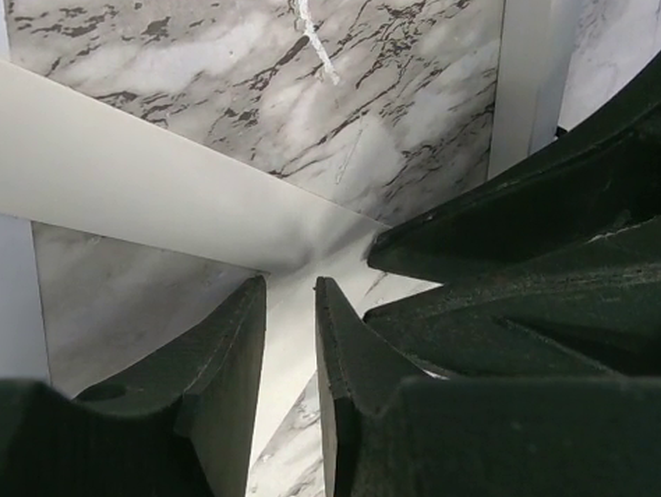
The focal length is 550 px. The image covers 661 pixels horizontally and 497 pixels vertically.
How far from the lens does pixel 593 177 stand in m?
0.157

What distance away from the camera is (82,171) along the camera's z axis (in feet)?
0.326

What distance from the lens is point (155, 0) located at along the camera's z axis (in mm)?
91

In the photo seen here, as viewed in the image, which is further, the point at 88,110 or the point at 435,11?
the point at 435,11

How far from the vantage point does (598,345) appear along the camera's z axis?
5.32 inches

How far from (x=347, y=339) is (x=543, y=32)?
4.27 inches

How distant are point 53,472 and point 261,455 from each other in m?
0.178

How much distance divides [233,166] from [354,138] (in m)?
0.037

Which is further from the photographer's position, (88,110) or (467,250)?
(467,250)

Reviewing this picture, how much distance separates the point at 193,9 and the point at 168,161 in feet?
0.100

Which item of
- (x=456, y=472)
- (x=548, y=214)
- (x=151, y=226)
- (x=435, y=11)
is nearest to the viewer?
(x=456, y=472)

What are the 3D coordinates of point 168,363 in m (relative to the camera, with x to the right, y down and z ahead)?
(-0.026, 0.018, 0.087)

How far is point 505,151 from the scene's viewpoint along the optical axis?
0.189m

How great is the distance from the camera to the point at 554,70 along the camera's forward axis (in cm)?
16.2

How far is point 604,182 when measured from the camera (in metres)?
0.158

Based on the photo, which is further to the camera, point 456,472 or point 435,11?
point 435,11

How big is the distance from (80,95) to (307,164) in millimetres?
60

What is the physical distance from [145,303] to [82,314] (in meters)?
0.015

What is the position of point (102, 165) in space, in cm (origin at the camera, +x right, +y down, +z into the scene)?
(-4.3, -1.6, 10.2)

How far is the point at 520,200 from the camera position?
0.531 feet

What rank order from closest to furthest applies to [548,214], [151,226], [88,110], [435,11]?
[88,110], [151,226], [435,11], [548,214]

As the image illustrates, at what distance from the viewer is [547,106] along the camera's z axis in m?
0.172

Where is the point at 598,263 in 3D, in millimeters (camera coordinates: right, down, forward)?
(59, 3, 121)
